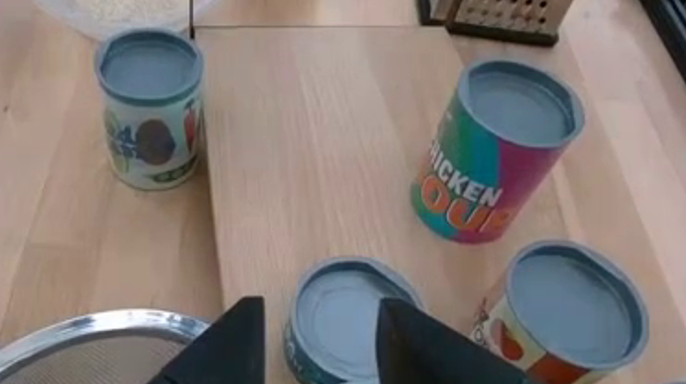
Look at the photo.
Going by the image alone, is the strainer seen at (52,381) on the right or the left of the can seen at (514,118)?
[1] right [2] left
[2]

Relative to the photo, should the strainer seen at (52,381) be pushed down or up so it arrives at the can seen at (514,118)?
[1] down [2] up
[2]

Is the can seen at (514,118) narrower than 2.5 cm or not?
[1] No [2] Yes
[1]

